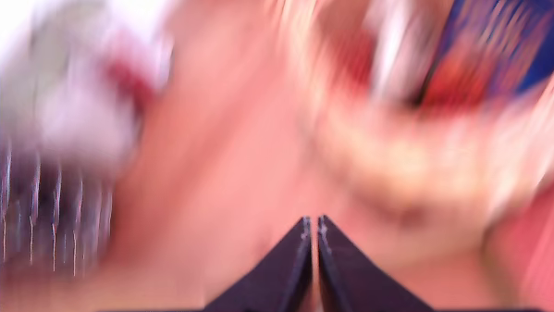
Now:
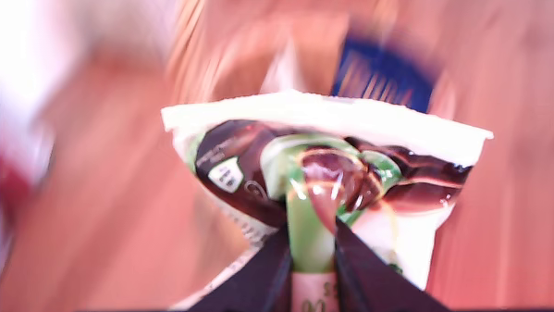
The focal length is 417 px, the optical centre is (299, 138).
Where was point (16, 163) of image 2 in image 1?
[142, 71]
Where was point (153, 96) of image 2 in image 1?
[261, 12]
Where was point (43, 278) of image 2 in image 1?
[164, 172]
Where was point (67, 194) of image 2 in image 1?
[183, 102]
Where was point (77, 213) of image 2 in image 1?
[191, 120]
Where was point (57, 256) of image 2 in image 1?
[175, 156]
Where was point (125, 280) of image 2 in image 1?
[229, 184]
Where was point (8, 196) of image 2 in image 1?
[137, 99]
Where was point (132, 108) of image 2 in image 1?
[241, 23]
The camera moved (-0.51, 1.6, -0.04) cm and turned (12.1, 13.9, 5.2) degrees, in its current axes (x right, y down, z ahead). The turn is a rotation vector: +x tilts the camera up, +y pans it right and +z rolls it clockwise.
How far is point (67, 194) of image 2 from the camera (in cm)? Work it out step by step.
Match in image 1: (183, 102)
Lens distortion: small
Without the rotation = (183, 102) rotated by (-12.1, -13.9, -5.2) degrees = (63, 209)
Shift in y = 209 - 194 = 15 px
Pixels from centre = 209 - 138 = 71 px
Depth = (focal length × move down - pixels from centre × move ahead) / shift = (417 × 1.6 - 71 × (-0.04)) / 15 = (667.2 - (-2.84)) / 15 = 670.04 / 15 = 44.7 cm
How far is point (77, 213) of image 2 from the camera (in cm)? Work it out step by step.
Match in image 1: (191, 120)
Lens distortion: small
Without the rotation = (191, 120) rotated by (-12.1, -13.9, -5.2) degrees = (73, 228)
Shift in y = 228 - 213 = 15 px
Pixels from centre = 228 - 138 = 90 px
Depth = (focal length × move down - pixels from centre × move ahead) / shift = (417 × 1.6 - 90 × (-0.04)) / 15 = (667.2 - (-3.6)) / 15 = 670.8 / 15 = 44.7 cm
